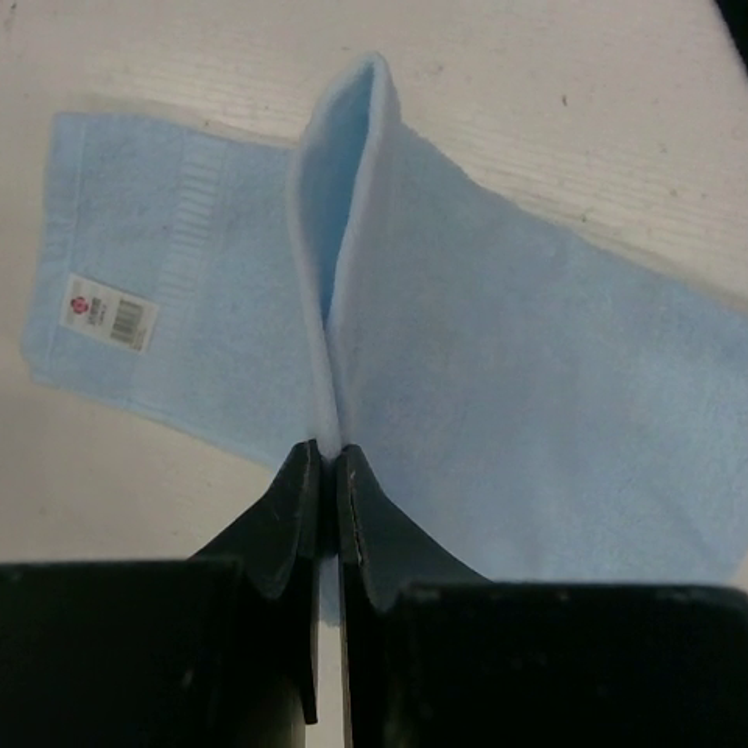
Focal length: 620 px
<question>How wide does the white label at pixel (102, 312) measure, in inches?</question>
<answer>1.1 inches</answer>
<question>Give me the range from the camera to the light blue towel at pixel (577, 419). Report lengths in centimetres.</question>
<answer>31.2 centimetres</answer>
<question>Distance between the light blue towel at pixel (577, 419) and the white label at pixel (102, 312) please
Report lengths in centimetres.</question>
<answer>25.8 centimetres</answer>
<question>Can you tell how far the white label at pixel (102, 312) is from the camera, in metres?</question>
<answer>0.334 metres</answer>
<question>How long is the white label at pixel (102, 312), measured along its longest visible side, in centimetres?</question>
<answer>5.2 centimetres</answer>
